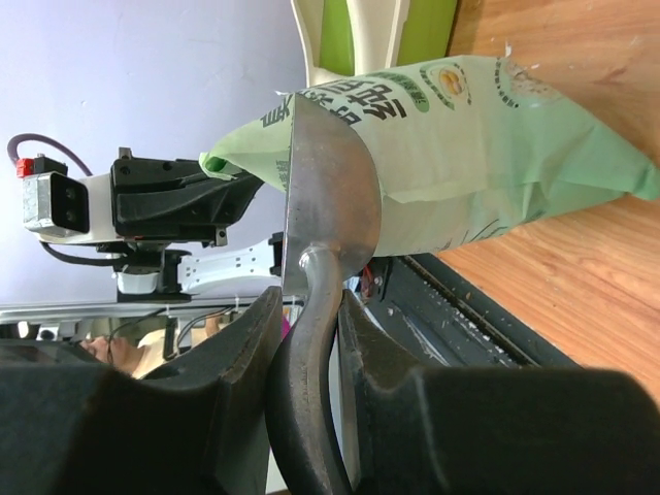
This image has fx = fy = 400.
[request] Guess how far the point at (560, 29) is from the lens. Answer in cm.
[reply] 31.7
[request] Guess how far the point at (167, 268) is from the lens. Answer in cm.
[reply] 68.8
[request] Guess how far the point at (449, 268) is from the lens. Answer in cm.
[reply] 46.9
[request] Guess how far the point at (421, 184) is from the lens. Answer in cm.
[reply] 20.4
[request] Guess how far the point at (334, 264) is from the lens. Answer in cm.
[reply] 14.2
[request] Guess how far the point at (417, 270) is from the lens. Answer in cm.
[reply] 53.1
